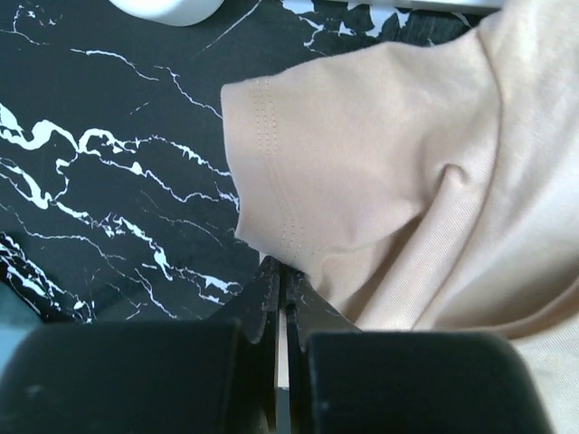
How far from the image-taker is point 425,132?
0.128 meters

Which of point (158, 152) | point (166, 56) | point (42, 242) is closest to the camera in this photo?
point (166, 56)

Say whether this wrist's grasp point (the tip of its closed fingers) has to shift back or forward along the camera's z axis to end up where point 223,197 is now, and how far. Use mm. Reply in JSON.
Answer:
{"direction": "forward", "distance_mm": 35}

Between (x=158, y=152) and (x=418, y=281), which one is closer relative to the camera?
(x=418, y=281)

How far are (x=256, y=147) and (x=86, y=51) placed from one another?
117 millimetres

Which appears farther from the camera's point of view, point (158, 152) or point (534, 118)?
point (158, 152)

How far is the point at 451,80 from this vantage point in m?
0.120

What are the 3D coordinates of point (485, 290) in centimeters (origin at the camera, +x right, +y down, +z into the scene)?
(7.8, 2.8, 14.1)

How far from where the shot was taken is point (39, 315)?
0.287 m

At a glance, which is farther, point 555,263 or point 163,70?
point 163,70

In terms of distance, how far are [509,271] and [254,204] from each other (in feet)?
0.336

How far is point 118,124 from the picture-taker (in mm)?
189

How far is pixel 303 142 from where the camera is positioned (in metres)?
0.133

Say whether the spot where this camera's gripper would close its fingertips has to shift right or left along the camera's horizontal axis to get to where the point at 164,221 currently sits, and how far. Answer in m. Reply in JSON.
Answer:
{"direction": "left", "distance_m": 0.071}

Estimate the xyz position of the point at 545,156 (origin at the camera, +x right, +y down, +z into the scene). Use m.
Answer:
(0.084, -0.021, 0.115)

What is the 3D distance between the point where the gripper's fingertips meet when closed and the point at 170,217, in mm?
87

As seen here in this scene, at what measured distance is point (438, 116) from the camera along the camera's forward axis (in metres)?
0.125

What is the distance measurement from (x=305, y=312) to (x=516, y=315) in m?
0.104

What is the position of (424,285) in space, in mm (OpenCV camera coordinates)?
(55, 26, 143)

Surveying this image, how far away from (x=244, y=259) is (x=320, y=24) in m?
0.120

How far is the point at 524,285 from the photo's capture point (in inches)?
5.38

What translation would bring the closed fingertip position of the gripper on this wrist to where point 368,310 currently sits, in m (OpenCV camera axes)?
(0.036, 0.020, 0.005)

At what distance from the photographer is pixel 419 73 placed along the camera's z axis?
0.399 ft

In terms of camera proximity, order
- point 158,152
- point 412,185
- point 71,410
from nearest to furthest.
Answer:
point 71,410, point 412,185, point 158,152

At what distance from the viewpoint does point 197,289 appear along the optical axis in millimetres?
216

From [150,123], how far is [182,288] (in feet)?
0.330

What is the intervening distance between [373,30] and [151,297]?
0.660 ft
